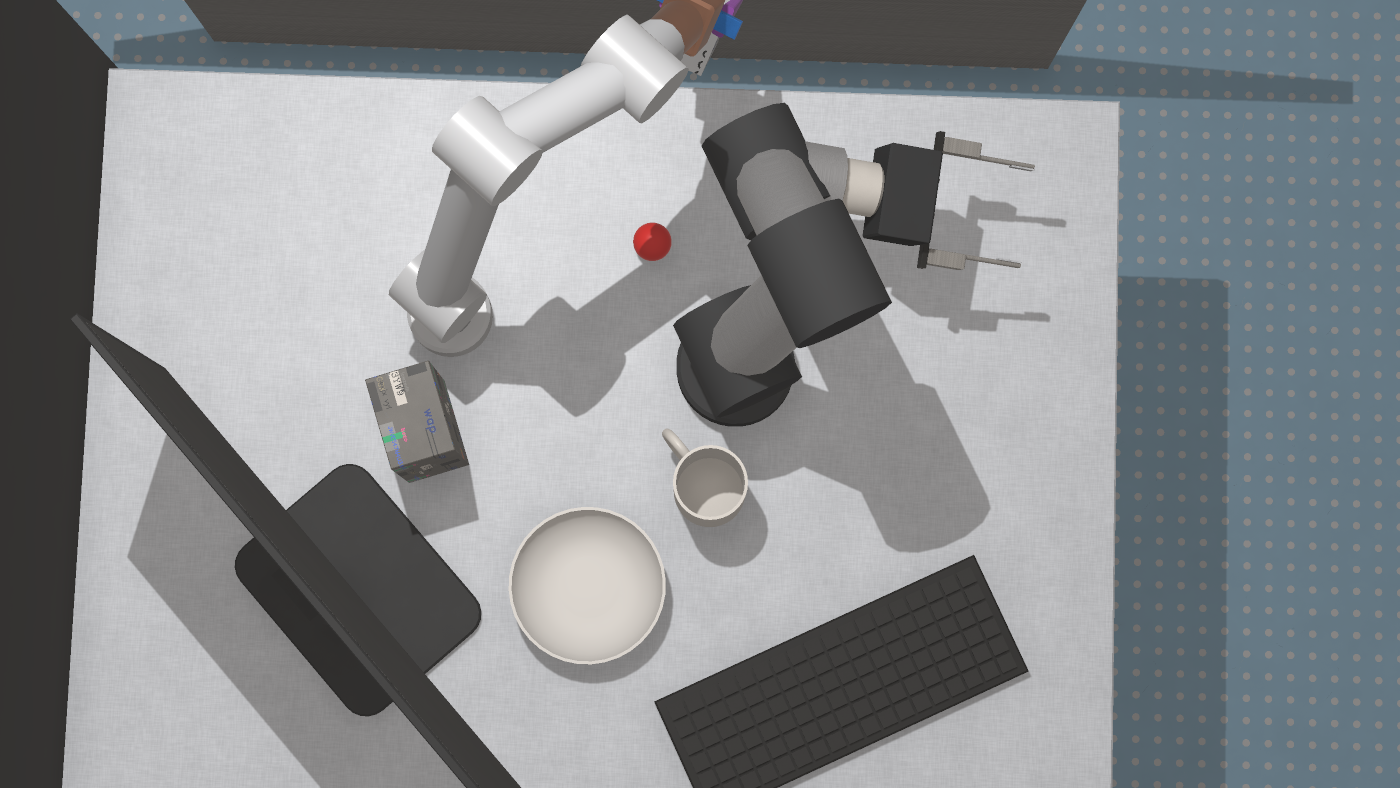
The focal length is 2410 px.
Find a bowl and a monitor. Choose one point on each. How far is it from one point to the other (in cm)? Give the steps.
Bowl: pixel (587, 585), depth ~ 245.3 cm
Monitor: pixel (359, 555), depth ~ 245.0 cm
Gap across the image ~ 23.4 cm
Depth gap = 245.3 - 245.0 = 0.3 cm
Distance = sqrt(gap across the image**2 + depth gap**2) = sqrt(23.4**2 + 0.3**2) = 23.4 cm
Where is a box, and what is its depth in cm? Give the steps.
Pixel: (417, 422)
Opposite edges: (381, 432), (453, 411)
Size in the image = sqrt((453 - 381)**2 + (432 - 411)**2) = 75 px
Real size ~ 7.2 cm
Depth = focal length * real size / size in the image = 2410 * 7.2 / 75 = 231.4 cm
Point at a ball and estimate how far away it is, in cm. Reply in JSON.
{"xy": [652, 241], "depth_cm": 246.2}
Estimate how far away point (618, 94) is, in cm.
209.7
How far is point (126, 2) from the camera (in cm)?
315.4
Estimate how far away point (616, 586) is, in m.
2.453
